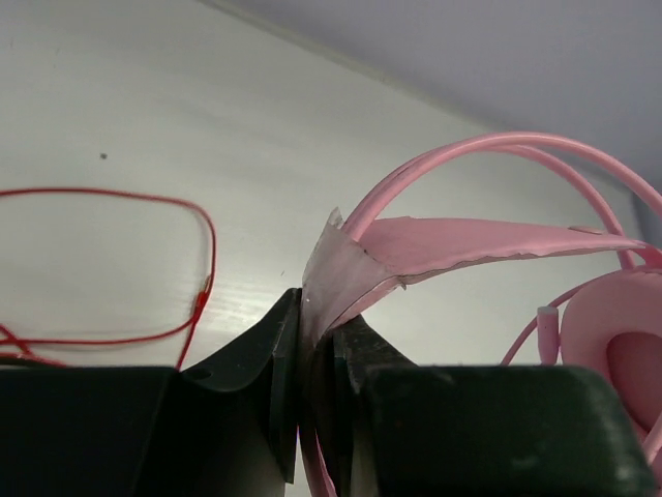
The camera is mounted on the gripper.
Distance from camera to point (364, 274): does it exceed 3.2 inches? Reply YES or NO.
YES
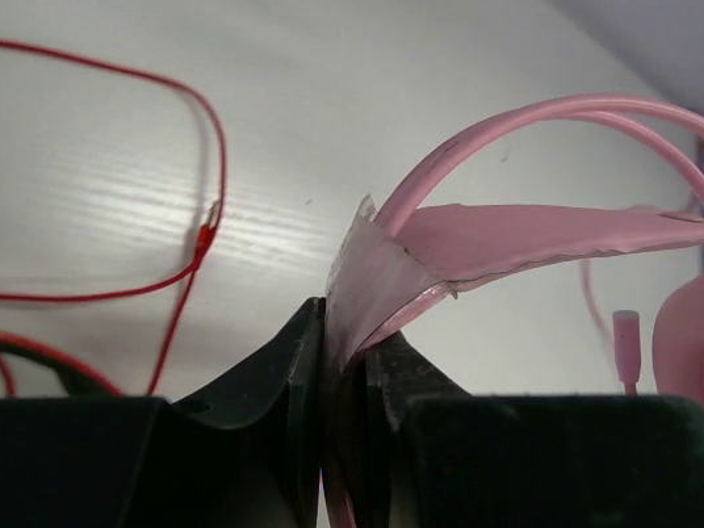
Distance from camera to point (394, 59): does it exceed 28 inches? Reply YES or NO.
NO
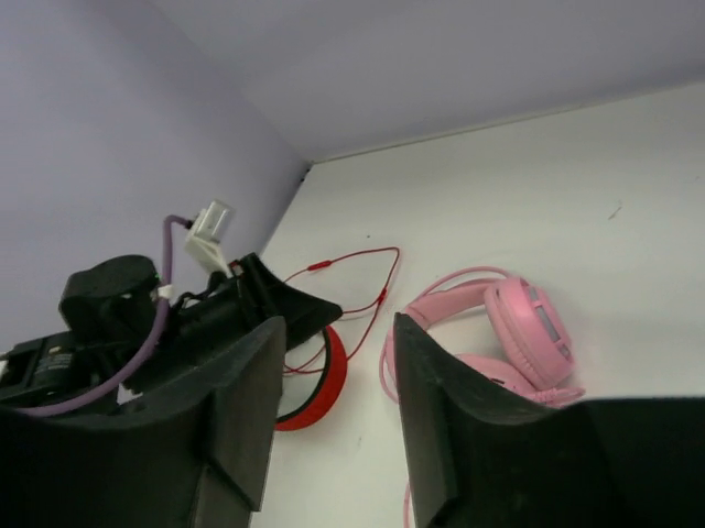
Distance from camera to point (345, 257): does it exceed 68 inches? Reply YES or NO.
NO
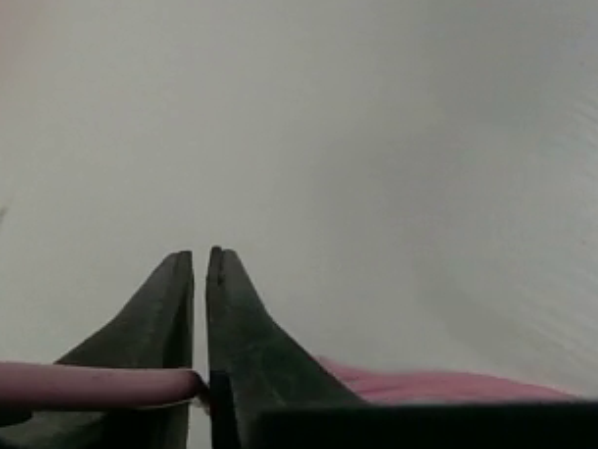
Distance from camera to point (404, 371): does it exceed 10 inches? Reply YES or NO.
NO
